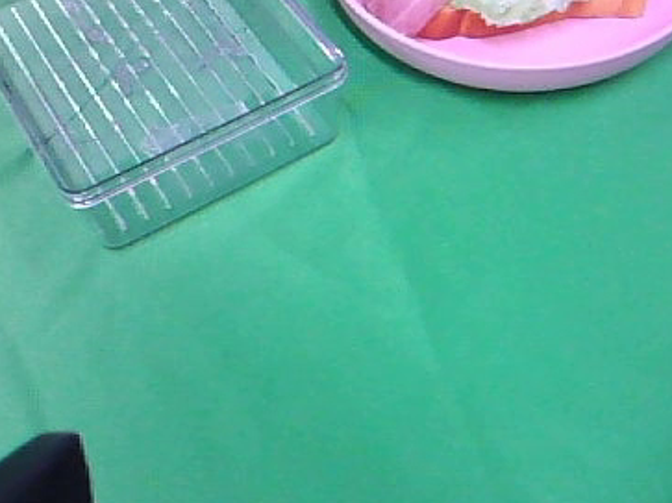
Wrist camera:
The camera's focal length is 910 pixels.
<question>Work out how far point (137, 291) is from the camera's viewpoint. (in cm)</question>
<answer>40.5 cm</answer>
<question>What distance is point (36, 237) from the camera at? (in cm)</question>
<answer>42.2 cm</answer>
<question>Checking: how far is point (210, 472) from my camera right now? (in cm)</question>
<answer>36.0 cm</answer>
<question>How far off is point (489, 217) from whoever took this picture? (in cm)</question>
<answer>41.6 cm</answer>
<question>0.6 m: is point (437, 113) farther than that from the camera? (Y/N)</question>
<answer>N</answer>
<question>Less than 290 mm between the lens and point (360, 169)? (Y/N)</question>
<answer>N</answer>
